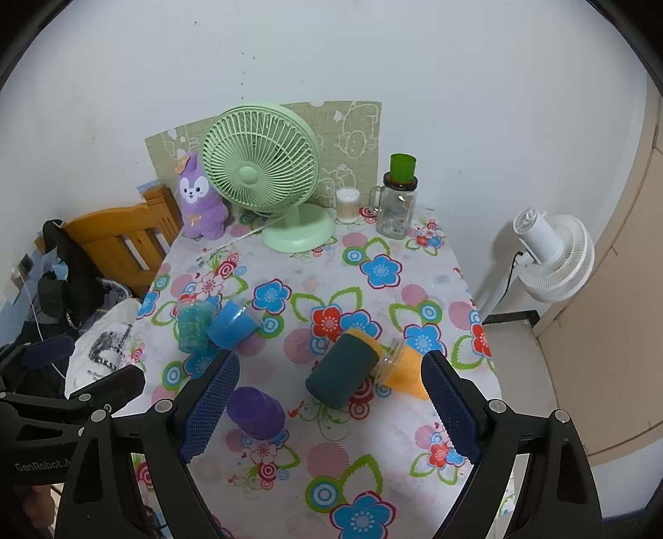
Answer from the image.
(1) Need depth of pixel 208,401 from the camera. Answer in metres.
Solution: around 0.080 m
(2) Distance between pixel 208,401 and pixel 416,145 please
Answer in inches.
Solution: around 25.2 in
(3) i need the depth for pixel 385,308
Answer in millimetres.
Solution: around 449 mm
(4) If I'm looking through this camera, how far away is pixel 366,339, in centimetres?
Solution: around 34.9 cm
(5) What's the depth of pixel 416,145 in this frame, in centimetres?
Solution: around 52.8 cm
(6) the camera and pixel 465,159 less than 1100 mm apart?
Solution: yep
